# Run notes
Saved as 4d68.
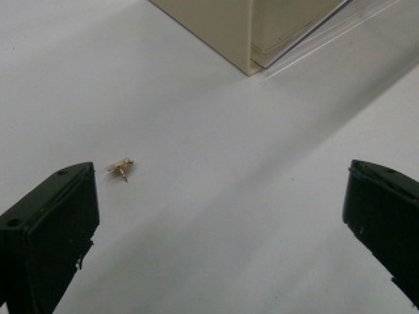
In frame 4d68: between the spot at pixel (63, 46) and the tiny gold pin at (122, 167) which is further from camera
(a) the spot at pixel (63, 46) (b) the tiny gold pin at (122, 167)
(a)
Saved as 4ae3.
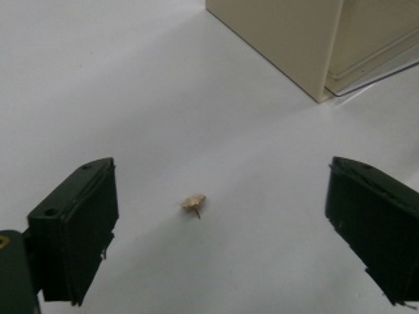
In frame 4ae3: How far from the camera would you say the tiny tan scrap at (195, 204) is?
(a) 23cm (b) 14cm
(b)
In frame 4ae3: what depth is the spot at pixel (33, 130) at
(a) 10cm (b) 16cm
(b)
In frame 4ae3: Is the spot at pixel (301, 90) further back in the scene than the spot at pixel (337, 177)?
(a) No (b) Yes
(b)
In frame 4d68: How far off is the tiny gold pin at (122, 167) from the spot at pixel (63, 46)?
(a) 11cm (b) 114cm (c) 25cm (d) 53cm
(a)
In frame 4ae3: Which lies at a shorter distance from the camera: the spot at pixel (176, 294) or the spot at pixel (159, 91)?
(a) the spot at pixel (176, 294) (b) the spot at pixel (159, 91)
(a)
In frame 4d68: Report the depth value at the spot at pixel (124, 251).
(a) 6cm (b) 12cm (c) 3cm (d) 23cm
(b)
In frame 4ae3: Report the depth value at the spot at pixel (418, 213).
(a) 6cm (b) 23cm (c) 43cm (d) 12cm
(a)
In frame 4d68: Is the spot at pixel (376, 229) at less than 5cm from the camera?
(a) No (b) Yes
(a)
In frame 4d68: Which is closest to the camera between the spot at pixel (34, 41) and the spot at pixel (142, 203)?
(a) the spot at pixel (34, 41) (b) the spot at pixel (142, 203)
(b)
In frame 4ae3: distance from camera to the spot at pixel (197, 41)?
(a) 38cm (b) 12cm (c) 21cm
(c)
